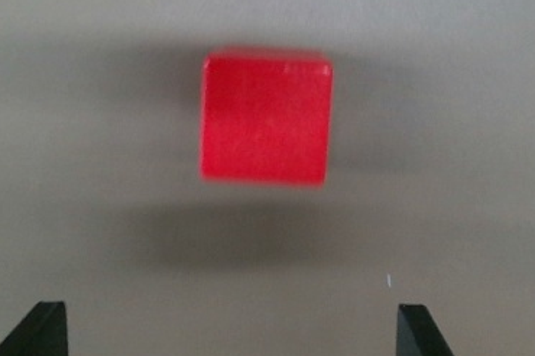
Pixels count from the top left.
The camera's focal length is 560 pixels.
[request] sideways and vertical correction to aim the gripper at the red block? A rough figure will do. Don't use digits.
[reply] Right by one centimetre; up by six centimetres.
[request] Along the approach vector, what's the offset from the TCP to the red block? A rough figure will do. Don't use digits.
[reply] Five centimetres.
